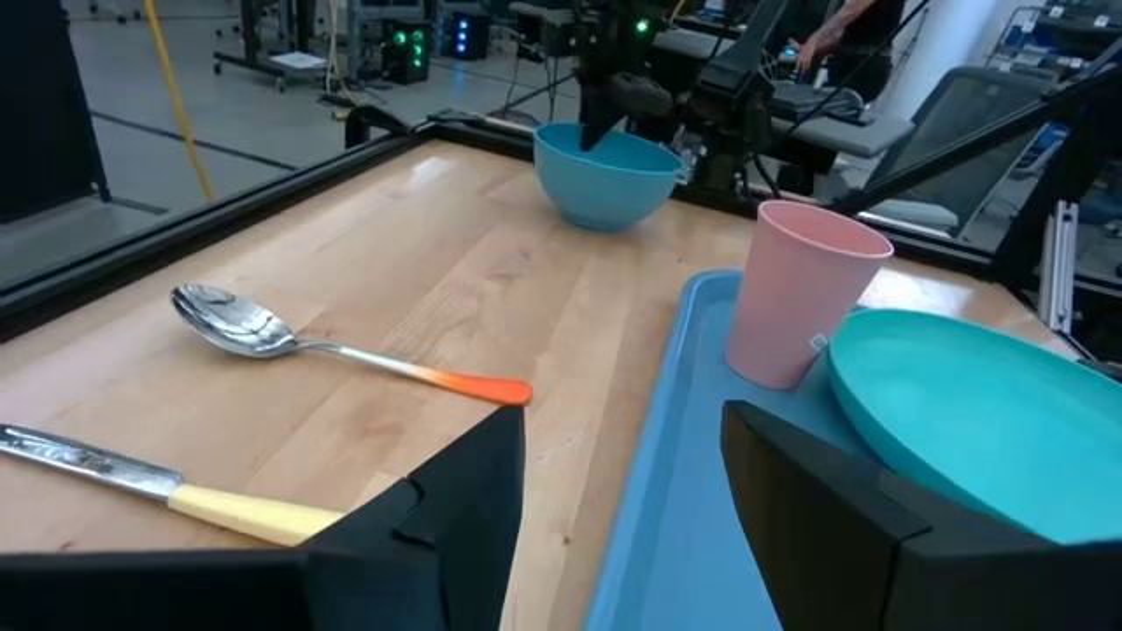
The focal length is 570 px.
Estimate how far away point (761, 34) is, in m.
0.63
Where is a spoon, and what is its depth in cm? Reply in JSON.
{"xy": [235, 323], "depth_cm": 31.1}
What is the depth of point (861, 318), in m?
0.43
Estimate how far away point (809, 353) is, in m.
0.36
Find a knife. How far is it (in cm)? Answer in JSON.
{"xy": [283, 523], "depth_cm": 22.9}
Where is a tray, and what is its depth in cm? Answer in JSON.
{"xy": [679, 581], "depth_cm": 24.6}
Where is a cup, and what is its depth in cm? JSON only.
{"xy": [819, 255], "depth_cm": 32.1}
